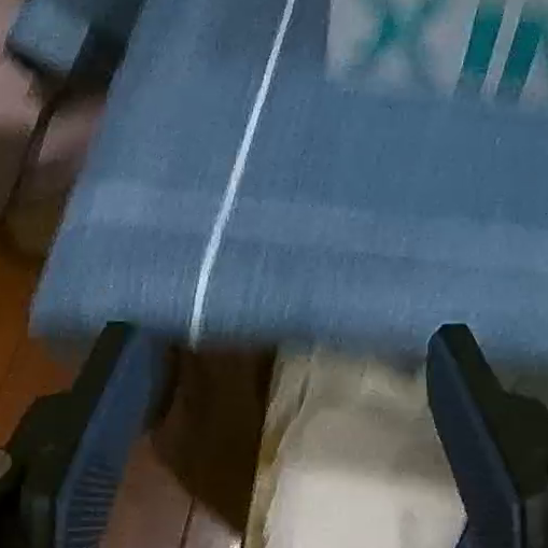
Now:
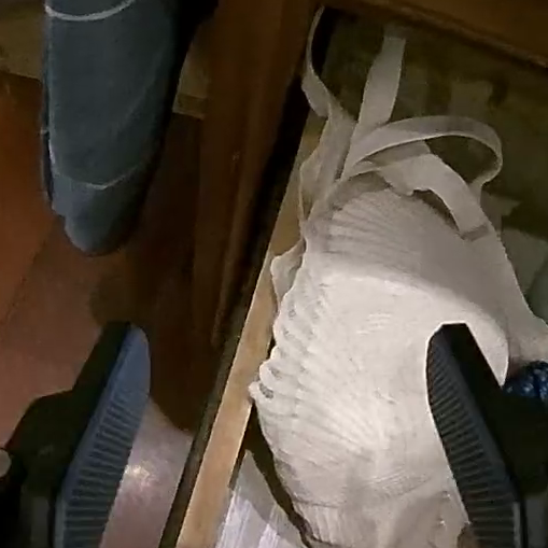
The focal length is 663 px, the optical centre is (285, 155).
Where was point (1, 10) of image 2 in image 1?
[24, 207]
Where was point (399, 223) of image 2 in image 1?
[354, 427]
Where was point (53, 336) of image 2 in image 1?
[125, 481]
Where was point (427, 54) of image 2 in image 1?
hidden
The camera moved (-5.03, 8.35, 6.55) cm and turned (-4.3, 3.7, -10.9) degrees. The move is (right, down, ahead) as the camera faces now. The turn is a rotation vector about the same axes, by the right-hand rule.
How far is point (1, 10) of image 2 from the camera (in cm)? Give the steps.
In image 1: (24, 207)
Lens distortion: too large to triangulate
Depth ≈ 55.4 cm
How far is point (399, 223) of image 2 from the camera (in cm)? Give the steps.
In image 1: (354, 427)
Lens distortion: too large to triangulate
Depth ≈ 23.6 cm
